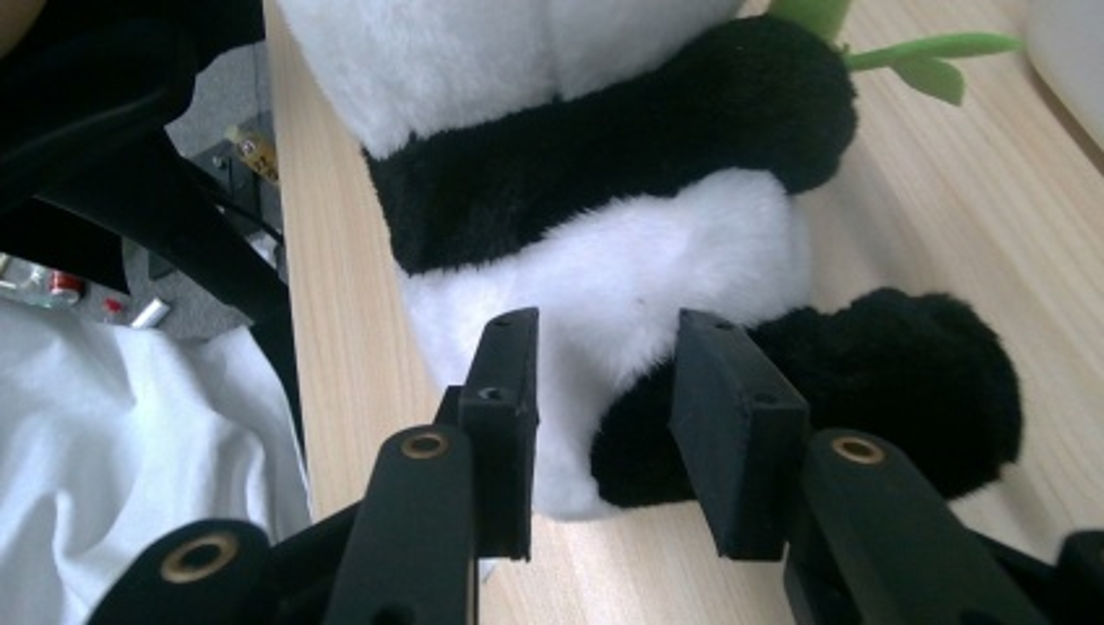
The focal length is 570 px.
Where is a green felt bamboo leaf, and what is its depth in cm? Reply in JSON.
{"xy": [933, 76], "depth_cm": 23.0}
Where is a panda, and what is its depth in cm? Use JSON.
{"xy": [594, 136], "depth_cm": 13.5}
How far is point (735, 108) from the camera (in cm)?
12.7
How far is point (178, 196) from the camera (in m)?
0.429
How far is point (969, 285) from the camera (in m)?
0.199
